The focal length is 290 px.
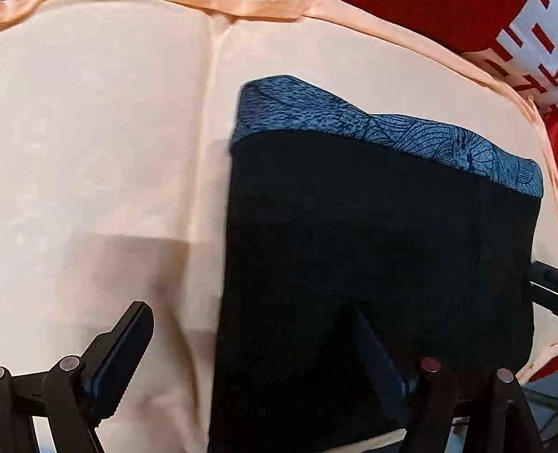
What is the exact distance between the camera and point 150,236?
17.6cm

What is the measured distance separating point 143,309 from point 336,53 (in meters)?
0.277

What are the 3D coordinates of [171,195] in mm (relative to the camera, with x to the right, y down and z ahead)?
(-74, -22, 188)

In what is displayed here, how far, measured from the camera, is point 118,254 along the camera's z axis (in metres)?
0.164

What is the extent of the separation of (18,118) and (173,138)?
0.456ft

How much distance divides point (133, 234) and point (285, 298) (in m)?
0.115

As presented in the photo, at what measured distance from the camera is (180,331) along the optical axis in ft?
0.587

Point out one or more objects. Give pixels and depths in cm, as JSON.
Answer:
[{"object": "black pants", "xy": [377, 264], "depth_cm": 12.6}, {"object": "peach cloth", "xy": [62, 171], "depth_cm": 15.5}]

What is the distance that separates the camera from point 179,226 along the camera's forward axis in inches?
7.48

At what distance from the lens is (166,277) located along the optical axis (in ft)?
0.588

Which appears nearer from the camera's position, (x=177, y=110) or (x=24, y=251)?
(x=24, y=251)

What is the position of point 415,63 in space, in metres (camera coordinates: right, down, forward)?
(0.167, -0.190, 0.271)

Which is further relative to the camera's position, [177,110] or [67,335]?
[177,110]

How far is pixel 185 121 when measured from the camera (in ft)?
0.667

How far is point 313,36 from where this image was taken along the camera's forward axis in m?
0.244

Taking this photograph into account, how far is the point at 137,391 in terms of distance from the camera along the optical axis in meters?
0.156

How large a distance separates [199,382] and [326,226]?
146mm
